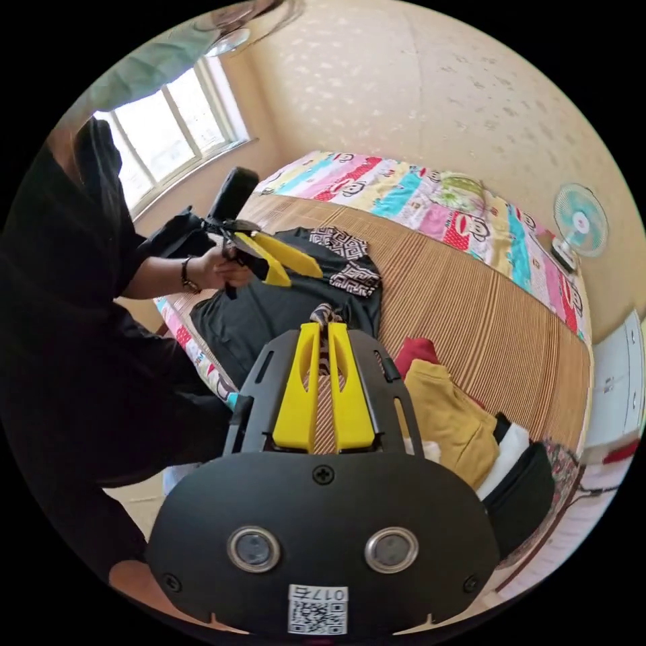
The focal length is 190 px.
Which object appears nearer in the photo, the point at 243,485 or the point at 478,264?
the point at 243,485

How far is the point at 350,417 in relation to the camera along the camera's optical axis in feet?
0.220

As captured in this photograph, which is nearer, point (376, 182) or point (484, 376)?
point (484, 376)

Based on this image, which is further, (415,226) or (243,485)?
(415,226)

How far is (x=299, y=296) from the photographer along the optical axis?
22.41 inches

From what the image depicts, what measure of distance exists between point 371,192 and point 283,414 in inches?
42.73

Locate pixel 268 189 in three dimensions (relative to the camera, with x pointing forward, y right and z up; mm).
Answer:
(992, -353, 903)

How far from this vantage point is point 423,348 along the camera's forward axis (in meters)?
0.402

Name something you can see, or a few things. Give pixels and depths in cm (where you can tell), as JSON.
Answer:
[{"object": "bedsheet", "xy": [404, 192], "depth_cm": 79.6}, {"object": "mat", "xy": [471, 316], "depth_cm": 47.9}, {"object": "fan", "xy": [580, 221]}, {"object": "black long sleeve shirt", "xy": [269, 313], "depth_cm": 56.1}]

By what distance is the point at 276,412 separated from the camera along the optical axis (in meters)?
0.068

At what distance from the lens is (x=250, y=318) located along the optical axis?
22.19 inches

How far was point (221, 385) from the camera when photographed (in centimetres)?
50.4

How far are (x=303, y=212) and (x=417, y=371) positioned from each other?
83.4 centimetres

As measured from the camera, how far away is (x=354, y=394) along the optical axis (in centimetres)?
7.5

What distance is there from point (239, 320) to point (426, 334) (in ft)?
1.846

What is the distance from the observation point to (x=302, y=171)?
3.453 feet

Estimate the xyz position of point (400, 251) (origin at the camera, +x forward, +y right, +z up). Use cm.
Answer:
(62.3, 28.0, 28.7)

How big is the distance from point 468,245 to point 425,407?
696 mm
